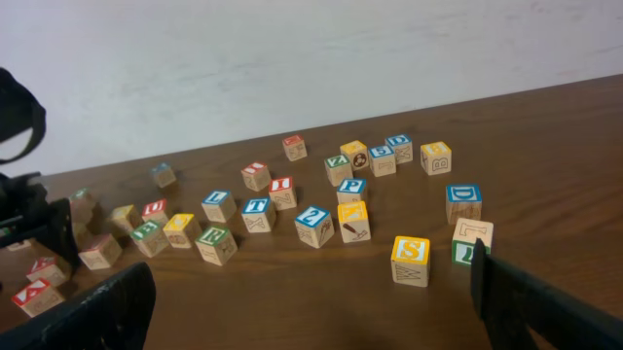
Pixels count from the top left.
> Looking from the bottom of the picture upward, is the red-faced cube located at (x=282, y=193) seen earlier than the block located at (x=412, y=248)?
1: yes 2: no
2: no
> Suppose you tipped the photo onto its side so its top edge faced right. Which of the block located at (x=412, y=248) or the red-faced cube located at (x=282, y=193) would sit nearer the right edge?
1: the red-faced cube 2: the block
1: the red-faced cube
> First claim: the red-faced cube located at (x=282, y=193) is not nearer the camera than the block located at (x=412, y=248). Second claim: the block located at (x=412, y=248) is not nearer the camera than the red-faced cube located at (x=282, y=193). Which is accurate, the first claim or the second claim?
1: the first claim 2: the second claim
1: the first claim
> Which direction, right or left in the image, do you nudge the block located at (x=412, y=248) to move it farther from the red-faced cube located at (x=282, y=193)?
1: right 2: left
1: right
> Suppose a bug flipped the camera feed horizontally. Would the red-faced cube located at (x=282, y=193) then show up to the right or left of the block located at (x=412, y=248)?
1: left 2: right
2: right
